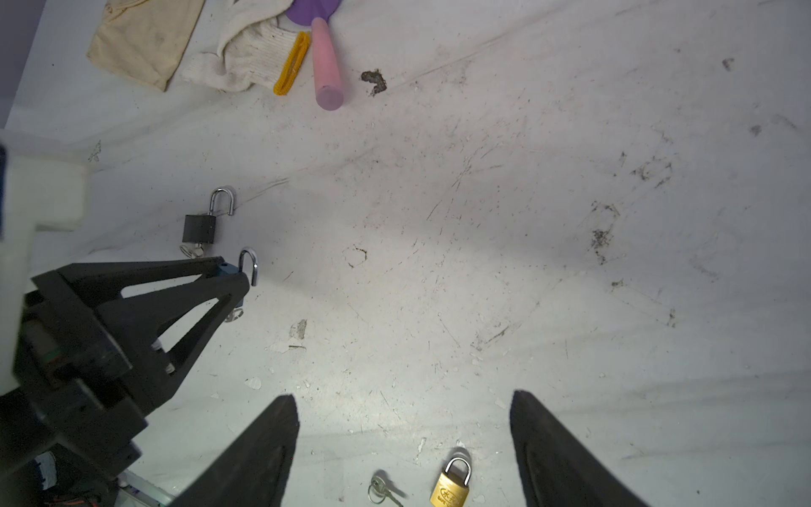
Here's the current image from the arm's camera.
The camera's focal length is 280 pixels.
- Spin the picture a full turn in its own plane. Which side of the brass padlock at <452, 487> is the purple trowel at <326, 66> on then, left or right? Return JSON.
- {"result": "left"}
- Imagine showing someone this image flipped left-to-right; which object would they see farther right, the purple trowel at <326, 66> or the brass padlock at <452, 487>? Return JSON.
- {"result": "the purple trowel"}
